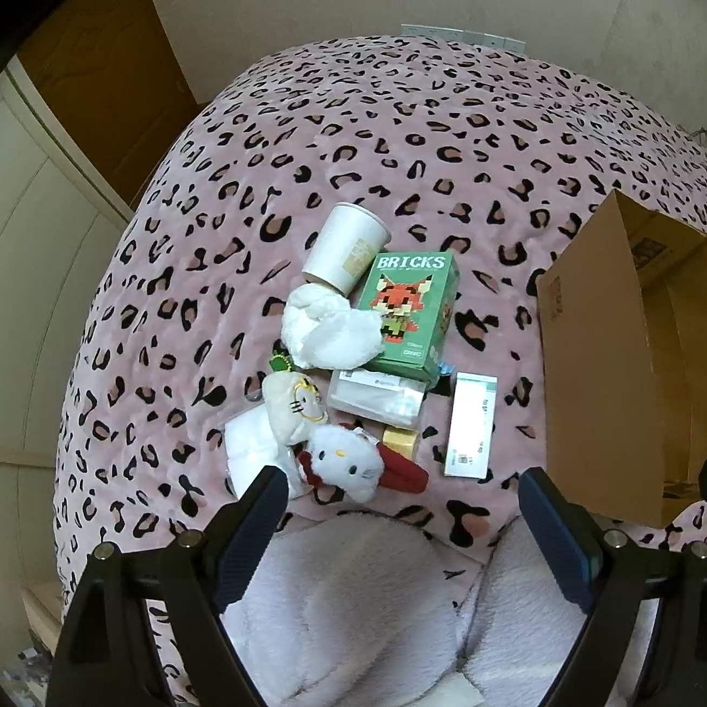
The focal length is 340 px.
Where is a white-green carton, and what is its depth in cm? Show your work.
Position in the image: (471, 425)
Opposite edges: (464, 477), (478, 375)
Size in pixels = sqrt((478 - 464)^2 + (477 - 375)^2) = 103 px
Real size: about 9.1 cm
Depth = focal length * real size / size in pixels = 340 * 9.1 / 103 = 30.0 cm
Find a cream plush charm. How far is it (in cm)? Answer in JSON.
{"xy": [294, 403], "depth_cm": 27.0}
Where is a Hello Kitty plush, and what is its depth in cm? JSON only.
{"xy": [348, 463], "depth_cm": 26.7}
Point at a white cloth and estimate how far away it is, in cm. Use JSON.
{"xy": [329, 332], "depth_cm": 26.8}
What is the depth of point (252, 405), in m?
0.316
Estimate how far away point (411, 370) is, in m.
0.264
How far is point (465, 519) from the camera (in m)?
0.286
